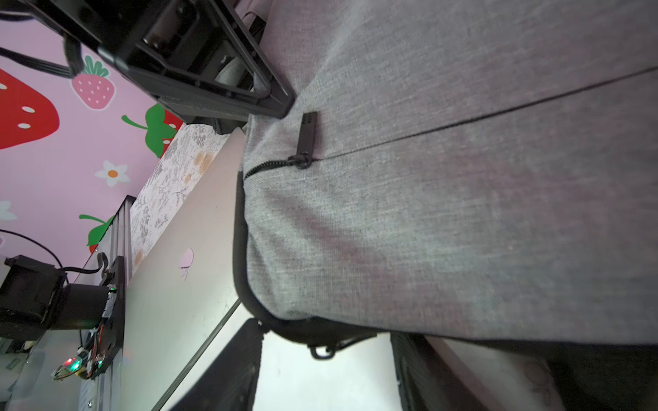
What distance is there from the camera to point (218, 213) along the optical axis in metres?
0.28

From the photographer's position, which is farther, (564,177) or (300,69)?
(300,69)

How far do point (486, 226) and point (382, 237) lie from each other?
1.34 inches

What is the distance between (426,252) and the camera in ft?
0.27

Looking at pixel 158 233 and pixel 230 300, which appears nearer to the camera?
pixel 230 300

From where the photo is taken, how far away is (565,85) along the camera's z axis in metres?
0.08

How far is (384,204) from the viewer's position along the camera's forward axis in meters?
0.09

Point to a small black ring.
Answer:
(322, 350)

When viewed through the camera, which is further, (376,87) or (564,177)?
(376,87)

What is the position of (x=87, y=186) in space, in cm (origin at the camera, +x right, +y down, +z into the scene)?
(-57.6, -3.3, 55.8)

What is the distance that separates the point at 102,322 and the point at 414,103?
526 millimetres

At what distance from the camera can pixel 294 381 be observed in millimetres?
146

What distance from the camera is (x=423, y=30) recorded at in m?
0.11

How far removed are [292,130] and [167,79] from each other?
7.2 cm

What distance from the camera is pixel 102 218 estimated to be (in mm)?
604

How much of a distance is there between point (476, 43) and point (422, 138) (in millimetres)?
42

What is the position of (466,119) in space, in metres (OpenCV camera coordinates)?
(0.056, -0.030, 0.091)

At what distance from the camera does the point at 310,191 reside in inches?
4.10
